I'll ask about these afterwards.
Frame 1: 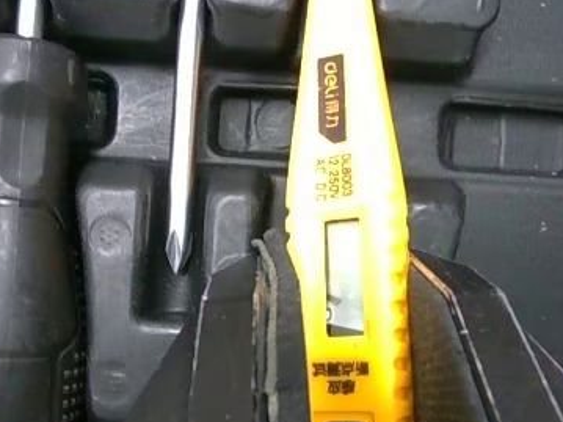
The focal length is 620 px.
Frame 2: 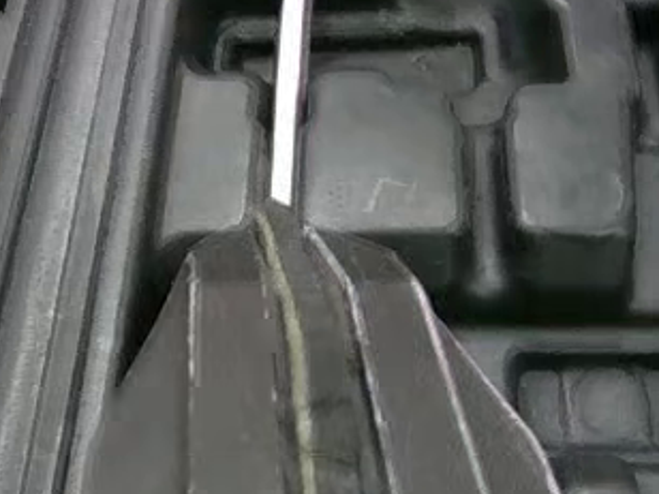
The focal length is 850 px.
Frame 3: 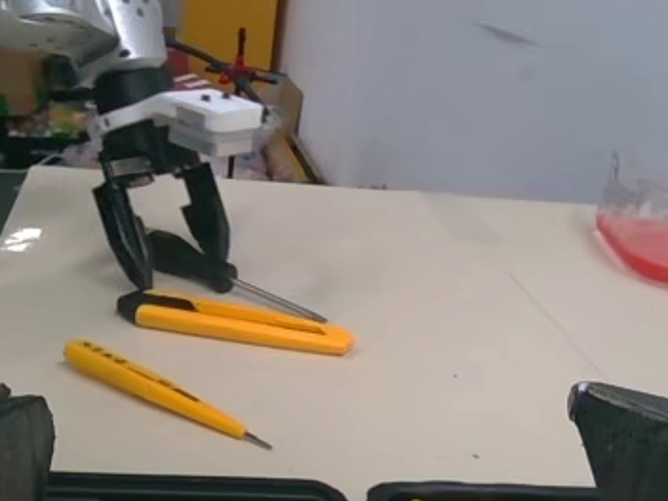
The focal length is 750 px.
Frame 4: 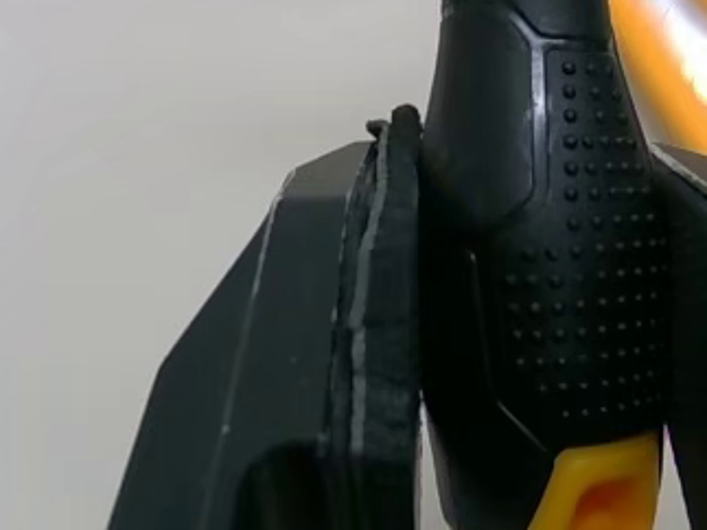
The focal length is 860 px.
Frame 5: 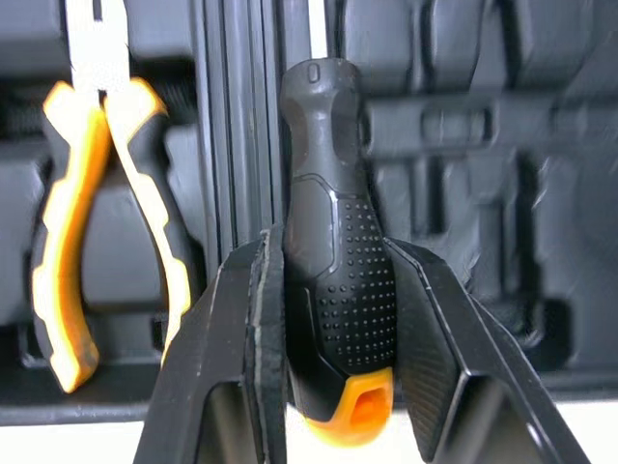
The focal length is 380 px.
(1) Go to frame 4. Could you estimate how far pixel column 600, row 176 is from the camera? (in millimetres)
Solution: approx. 75 mm
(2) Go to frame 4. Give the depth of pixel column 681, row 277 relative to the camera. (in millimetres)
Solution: approx. 73 mm
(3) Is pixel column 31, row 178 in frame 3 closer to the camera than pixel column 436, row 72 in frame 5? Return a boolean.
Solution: false
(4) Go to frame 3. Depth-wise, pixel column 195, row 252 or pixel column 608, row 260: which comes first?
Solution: pixel column 195, row 252
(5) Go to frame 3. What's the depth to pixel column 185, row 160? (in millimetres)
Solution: approx. 489 mm
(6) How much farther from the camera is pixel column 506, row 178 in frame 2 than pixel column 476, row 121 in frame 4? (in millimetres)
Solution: 38 mm
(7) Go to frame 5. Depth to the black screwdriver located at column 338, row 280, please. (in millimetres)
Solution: approx. 76 mm
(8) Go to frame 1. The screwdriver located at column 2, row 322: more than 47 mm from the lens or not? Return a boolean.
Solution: true
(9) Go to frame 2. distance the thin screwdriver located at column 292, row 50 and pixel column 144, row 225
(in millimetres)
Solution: approx. 39 mm
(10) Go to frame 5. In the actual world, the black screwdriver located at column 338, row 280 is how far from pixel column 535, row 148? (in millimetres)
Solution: approx. 95 mm
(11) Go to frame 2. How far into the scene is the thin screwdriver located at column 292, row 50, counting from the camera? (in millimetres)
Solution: approx. 127 mm
